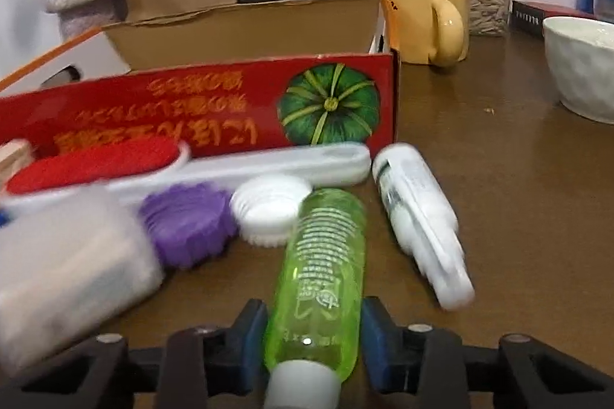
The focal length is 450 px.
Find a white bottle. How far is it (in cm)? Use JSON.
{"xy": [424, 224], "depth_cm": 18.7}
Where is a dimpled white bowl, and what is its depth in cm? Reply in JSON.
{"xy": [608, 71], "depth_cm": 27.3}
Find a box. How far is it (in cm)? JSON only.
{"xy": [297, 71], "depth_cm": 25.3}
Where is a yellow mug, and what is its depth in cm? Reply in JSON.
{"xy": [427, 33], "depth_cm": 41.6}
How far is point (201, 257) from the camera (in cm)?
21.0
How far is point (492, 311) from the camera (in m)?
0.176
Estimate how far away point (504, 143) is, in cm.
29.3
